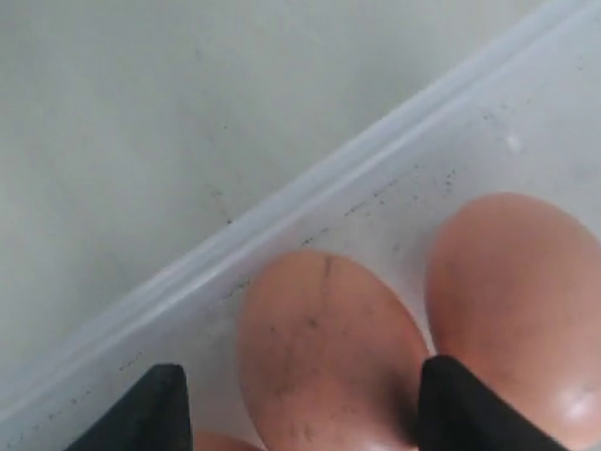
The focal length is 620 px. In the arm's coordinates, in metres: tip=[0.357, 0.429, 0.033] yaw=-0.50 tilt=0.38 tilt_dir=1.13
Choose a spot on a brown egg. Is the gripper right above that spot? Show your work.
Brown egg: at (529, 302)
Spot straight below the gripper: (301, 403)
Offset right in the image ≈ 0.048 m
Offset up in the image ≈ 0.021 m
Image right, in the arm's axes = (cos(yaw), sin(yaw)) = (cos(-0.50), sin(-0.50)) = (0.878, -0.479)
Image up, in the arm's axes = (-sin(yaw), cos(yaw)) = (0.479, 0.878)
Move = offset right × image right + offset up × image up = 0.048 × (0.878, -0.479) + 0.021 × (0.479, 0.878) = (0.052, -0.005) m
Goal = tip + move = (0.357, 0.429) + (0.052, -0.005) = (0.409, 0.424) m
Length of the move = √(0.052² + (-0.005)²) = 0.052 m
Lined up (within 0.02 m)? 0.052 ≥ 0.02, so no
